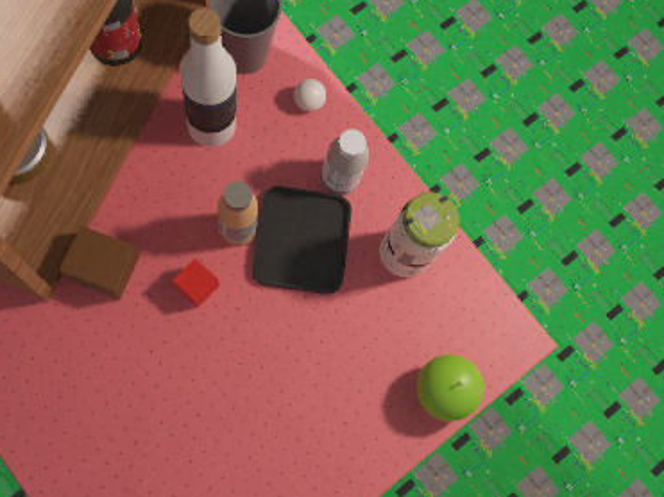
> Along the viewing direction, how far away is the ball near (310, 95)? Report lengths in m.
0.961 metres.
> nearer the camera? the bottle near (208, 83) or the spot at pixel (571, 11)
The bottle near (208, 83).
> Estimate the camera's range to the spot at pixel (81, 149). Report lengths in m.
0.931 metres.
> How far is the spot at pixel (380, 286) from me, looking through this camera? Report lengths in m.
0.945 metres.
> The spot at pixel (344, 231) — depth? Report lengths in m.
0.955 metres.
> Taking depth into account, what's the distance between the spot at pixel (380, 286) and the ball near (310, 95)? Report lengths in m.
0.249 metres.
> distance from camera to the spot at pixel (457, 369)? Report lengths in m.
0.860 metres.
> Measure the straight-line distance from the spot at pixel (457, 369) to the bottle near (208, 83). Report lengths in m.
0.409 metres.
